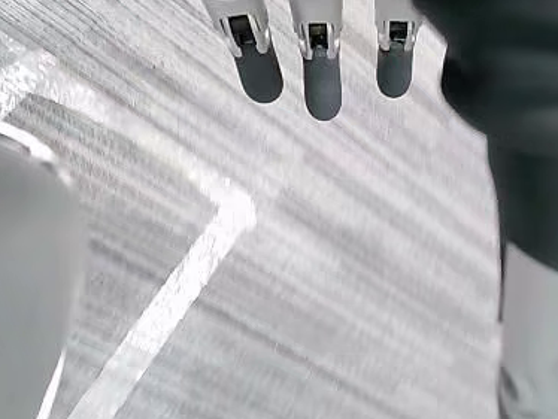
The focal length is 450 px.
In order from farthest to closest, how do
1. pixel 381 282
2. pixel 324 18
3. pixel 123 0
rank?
pixel 381 282 > pixel 123 0 > pixel 324 18

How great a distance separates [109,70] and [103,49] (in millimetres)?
23

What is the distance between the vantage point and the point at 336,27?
15.0 centimetres

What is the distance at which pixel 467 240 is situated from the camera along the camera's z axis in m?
0.66

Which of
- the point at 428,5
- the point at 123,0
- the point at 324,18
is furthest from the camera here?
the point at 123,0

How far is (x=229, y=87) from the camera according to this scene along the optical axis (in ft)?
1.78

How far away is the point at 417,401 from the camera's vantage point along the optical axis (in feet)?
2.07

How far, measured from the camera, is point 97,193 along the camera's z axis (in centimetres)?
50.1

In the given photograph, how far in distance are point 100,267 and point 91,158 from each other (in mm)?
112

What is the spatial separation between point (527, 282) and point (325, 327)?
53.8cm

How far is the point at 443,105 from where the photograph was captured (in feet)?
2.12

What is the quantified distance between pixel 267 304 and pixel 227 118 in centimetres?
22.9

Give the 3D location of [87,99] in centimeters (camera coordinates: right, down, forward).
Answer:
(-19.5, -11.6, 49.4)

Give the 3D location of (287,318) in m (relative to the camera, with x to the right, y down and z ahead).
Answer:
(0.012, 0.132, 0.570)

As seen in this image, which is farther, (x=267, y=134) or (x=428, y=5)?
(x=267, y=134)

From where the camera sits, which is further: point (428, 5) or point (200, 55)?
point (200, 55)

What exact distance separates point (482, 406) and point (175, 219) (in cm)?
52.9

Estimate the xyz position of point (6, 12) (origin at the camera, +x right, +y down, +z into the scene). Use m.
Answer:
(-0.263, -0.195, 0.472)

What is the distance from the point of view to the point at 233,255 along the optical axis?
54.8cm

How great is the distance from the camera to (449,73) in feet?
0.21

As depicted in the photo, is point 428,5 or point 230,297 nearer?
point 428,5

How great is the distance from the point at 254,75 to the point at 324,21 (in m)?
0.03

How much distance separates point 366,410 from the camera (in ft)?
1.99
